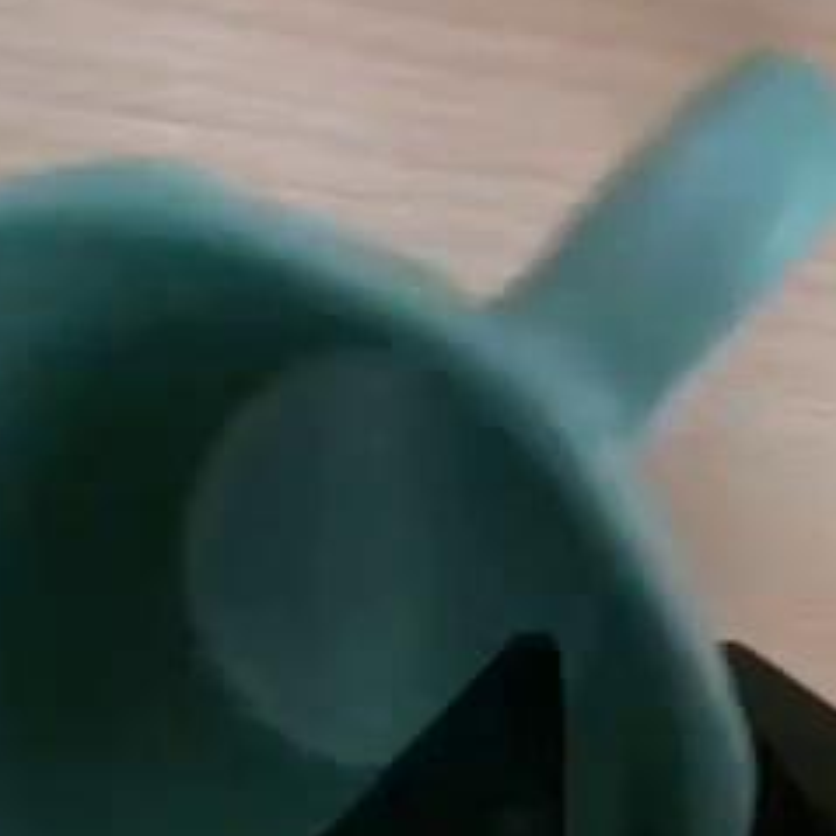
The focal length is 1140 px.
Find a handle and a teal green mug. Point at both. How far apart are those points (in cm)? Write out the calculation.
Handle: at (718, 204), depth ≈ 18.5 cm
Teal green mug: at (260, 515), depth ≈ 17.0 cm
Gap in the image plane ≈ 8.7 cm
Depth gap = 18.5 - 17.0 = 1.5 cm
Total distance = sqrt(gap in the image plane^2 + depth gap^2) = sqrt(8.7^2 + 1.5^2) = 8.8 cm
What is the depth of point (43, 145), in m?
0.186
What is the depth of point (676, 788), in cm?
9.0
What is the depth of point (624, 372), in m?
0.181
